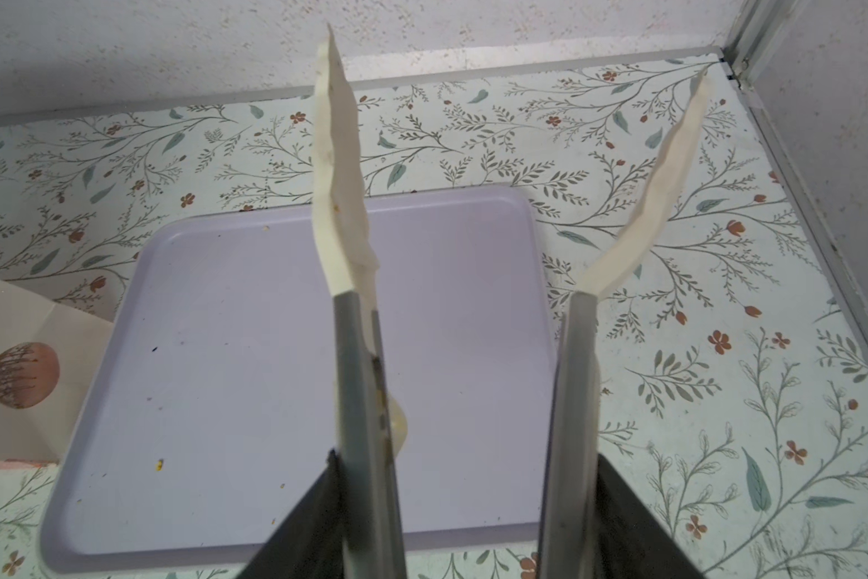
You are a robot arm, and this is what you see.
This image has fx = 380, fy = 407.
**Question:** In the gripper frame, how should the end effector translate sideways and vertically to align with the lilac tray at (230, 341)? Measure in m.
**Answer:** Left by 0.206 m / down by 0.117 m

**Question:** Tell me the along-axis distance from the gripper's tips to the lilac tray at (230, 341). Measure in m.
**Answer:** Approximately 0.201 m

